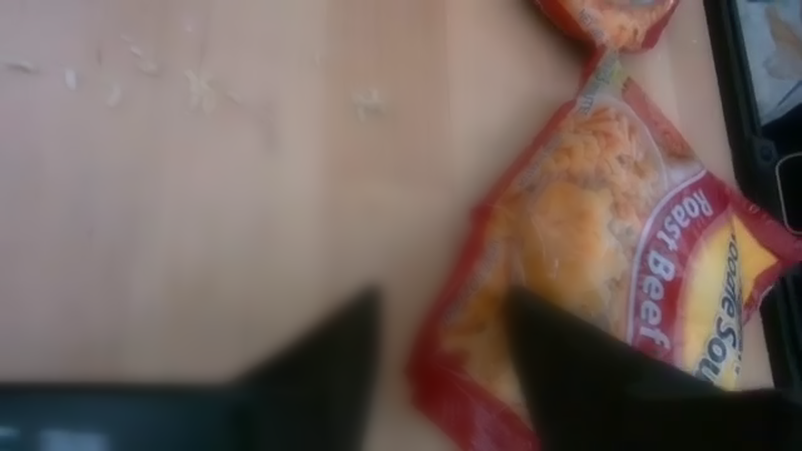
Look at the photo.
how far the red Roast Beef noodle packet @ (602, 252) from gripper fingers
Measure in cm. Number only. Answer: 4.2
